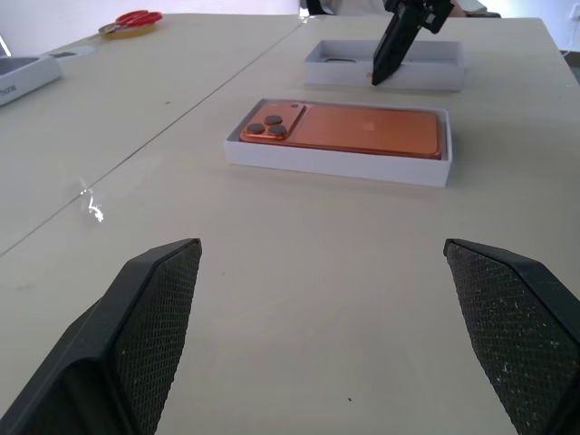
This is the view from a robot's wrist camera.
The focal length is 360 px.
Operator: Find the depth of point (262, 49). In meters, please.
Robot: 0.564
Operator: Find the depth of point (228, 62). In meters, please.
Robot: 0.523
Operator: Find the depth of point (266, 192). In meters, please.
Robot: 0.272
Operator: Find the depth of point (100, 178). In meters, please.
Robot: 0.306
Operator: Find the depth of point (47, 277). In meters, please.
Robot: 0.221
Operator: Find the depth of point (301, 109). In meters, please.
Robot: 0.326
